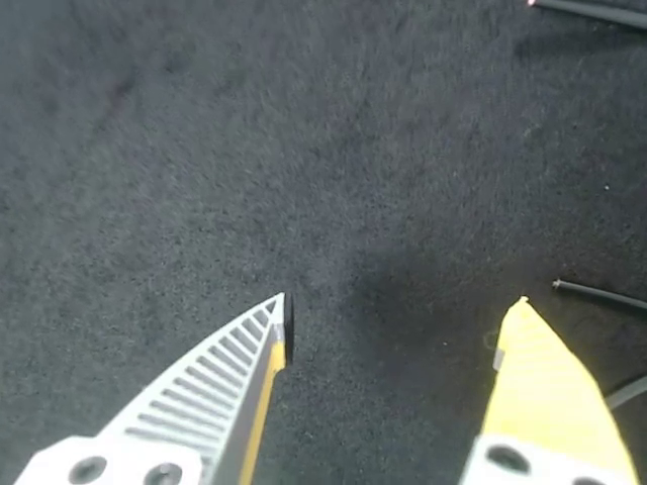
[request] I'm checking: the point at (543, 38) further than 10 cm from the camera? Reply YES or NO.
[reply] YES
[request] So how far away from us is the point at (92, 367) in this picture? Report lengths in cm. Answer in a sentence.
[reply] The point at (92, 367) has a depth from the camera of 16.5 cm.
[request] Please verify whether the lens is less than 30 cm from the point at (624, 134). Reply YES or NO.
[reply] YES
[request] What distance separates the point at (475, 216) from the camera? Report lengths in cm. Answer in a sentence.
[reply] Seen from the camera, the point at (475, 216) lies at a depth of 14.6 cm.
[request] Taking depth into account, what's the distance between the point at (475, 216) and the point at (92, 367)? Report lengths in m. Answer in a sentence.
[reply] The point at (475, 216) and the point at (92, 367) are 0.142 m apart.
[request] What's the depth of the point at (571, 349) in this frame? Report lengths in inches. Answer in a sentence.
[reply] From the viewpoint of this photo, the point at (571, 349) is 5.9 in away.
